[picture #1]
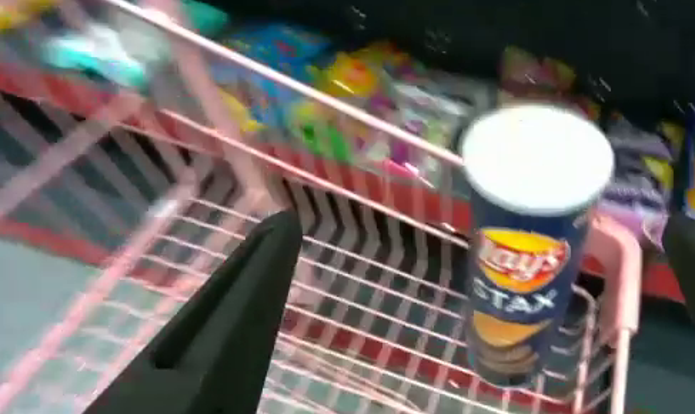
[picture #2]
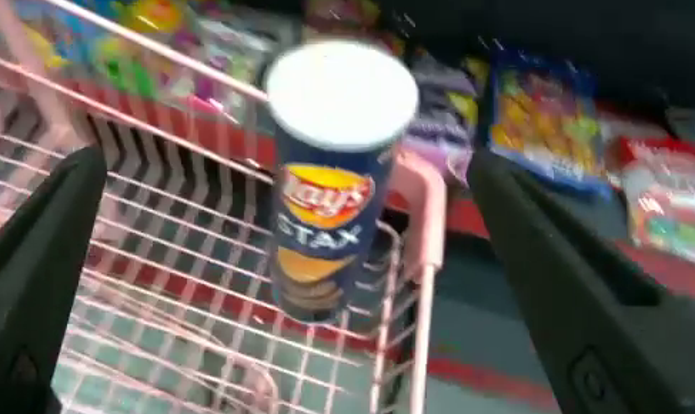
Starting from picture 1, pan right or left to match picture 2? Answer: right
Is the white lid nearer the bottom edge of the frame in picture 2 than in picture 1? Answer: no
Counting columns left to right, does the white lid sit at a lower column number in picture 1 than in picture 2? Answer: no
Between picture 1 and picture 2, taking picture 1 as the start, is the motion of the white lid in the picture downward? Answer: no
